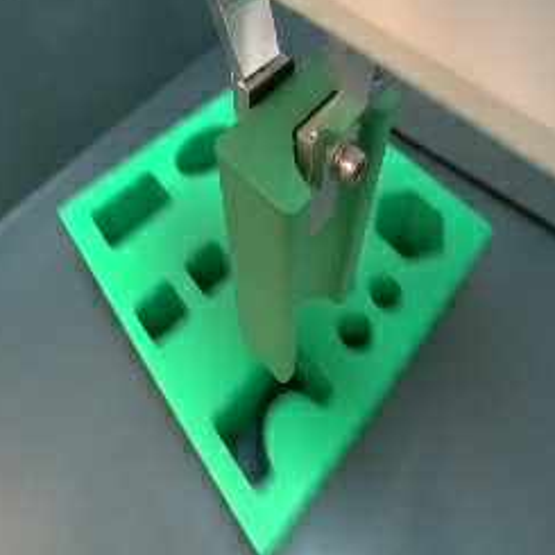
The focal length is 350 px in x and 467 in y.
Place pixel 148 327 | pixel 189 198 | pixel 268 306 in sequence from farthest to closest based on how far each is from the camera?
pixel 189 198
pixel 148 327
pixel 268 306

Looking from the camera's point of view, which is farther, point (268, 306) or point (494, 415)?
point (494, 415)

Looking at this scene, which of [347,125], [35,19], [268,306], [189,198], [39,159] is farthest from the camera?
[39,159]

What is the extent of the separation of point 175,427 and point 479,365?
0.22m

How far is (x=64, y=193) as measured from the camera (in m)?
0.33

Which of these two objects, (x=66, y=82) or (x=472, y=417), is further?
(x=66, y=82)

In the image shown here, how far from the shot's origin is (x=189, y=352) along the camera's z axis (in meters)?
0.21

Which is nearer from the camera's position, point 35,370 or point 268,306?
point 268,306

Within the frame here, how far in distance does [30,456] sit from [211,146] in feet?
0.73

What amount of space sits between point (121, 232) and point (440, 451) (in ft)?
0.88

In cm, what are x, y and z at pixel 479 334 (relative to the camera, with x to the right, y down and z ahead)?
(15.6, 3.3, 27.7)

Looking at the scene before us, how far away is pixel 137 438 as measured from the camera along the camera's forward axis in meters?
0.24

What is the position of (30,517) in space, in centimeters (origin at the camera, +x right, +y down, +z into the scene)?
(-15.2, 11.1, 21.3)

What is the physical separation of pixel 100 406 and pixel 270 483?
13.7 centimetres

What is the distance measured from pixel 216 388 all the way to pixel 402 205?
0.18m

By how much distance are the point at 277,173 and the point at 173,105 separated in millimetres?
327

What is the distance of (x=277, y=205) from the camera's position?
0.355 ft

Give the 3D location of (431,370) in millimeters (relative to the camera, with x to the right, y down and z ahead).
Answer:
(113, 51, 263)

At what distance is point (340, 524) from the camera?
218 mm

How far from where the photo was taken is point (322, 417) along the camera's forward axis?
0.645ft

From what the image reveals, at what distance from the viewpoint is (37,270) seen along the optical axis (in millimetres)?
293

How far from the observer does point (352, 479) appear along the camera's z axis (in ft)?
0.75

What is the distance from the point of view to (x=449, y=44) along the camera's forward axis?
0.07m
